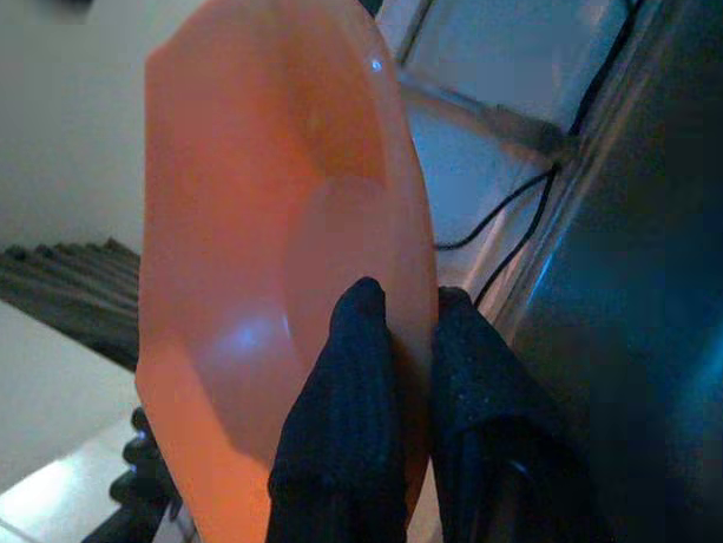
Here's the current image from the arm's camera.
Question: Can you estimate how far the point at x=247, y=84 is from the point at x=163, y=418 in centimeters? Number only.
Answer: 15.3

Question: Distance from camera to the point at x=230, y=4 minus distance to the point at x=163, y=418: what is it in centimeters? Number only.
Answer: -7.4

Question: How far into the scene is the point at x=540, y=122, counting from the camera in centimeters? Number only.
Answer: 37.7

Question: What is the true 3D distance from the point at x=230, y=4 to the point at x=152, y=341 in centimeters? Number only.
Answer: 15.7

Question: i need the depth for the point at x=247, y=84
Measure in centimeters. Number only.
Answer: 16.9

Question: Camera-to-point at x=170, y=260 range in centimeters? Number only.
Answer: 22.2

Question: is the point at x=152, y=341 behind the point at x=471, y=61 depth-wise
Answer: No

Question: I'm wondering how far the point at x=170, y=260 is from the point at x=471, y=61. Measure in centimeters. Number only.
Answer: 36.1

